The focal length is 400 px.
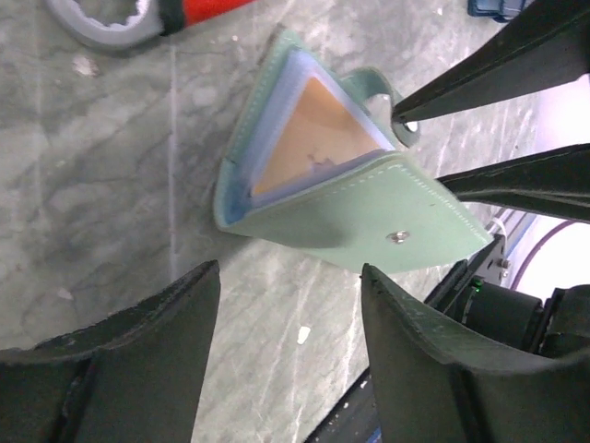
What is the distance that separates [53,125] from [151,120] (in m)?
0.029

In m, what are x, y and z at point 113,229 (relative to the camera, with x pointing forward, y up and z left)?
(0.131, -0.003, 0.059)

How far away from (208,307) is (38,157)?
0.225ft

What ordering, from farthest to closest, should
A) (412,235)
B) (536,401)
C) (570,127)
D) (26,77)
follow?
(570,127) > (412,235) > (26,77) > (536,401)

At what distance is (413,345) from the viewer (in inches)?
3.14

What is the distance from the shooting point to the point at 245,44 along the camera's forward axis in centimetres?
15.3

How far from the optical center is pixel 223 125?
153mm

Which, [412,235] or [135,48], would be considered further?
[412,235]

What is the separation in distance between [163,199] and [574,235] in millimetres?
620

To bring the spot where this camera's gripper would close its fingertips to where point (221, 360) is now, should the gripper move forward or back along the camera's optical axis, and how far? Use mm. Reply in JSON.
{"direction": "forward", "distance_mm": 28}

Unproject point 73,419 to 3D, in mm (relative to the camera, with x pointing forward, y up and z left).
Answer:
(59, -29, 33)

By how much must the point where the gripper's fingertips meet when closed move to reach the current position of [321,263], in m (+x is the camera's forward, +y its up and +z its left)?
(0.066, -0.004, -0.016)

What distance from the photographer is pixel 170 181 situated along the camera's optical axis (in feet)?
0.466

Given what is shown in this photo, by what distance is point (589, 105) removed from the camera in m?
0.471

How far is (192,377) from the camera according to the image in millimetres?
118

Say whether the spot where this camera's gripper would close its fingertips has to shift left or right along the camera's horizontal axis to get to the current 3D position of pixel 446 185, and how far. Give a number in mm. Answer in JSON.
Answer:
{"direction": "right", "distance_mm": 58}

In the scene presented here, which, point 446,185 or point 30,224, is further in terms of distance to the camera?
point 446,185

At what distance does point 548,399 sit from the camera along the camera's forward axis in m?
0.041

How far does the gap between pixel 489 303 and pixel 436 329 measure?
0.308 m

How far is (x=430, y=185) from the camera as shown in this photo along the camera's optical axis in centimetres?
12.1

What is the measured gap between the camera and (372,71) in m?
0.205

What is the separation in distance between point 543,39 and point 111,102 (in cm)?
13.2

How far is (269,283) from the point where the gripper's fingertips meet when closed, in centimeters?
4.3

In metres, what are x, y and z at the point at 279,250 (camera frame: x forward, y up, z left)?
(0.190, -0.014, 0.007)

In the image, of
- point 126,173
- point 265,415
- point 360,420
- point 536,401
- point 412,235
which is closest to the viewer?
point 536,401

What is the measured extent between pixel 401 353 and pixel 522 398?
45 mm

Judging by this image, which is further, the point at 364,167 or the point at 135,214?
the point at 135,214
